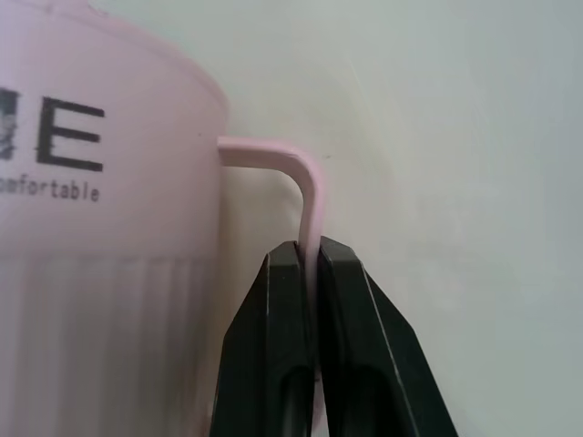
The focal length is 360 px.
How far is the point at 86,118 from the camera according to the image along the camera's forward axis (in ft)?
0.217

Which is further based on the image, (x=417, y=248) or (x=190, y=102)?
(x=417, y=248)

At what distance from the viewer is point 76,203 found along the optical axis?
6.4 cm

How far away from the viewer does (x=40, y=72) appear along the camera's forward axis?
0.063 metres

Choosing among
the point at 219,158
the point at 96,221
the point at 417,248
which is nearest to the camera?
the point at 96,221

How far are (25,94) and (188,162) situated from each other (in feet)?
0.102

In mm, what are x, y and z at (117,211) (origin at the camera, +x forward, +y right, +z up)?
(68, -32, 1)

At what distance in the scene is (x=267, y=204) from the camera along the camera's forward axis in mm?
109

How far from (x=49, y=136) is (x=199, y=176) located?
0.030 metres

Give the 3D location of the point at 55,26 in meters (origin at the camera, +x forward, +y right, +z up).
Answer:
(0.064, -0.042, 0.035)

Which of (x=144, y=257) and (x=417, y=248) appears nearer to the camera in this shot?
(x=144, y=257)

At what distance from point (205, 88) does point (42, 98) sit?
0.115 feet

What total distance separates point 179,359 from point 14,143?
0.170 feet

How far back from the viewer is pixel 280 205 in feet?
0.357

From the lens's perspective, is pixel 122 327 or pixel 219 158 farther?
pixel 219 158

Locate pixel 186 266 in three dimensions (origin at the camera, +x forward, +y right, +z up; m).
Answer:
(0.078, -0.022, -0.010)

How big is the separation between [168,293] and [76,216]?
23 millimetres

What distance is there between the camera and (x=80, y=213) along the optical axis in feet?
0.211

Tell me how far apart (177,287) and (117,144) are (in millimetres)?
31

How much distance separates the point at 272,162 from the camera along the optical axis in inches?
3.61

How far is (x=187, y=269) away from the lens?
0.256ft

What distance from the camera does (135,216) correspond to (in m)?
0.070

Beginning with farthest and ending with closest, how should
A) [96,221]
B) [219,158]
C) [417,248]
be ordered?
1. [417,248]
2. [219,158]
3. [96,221]
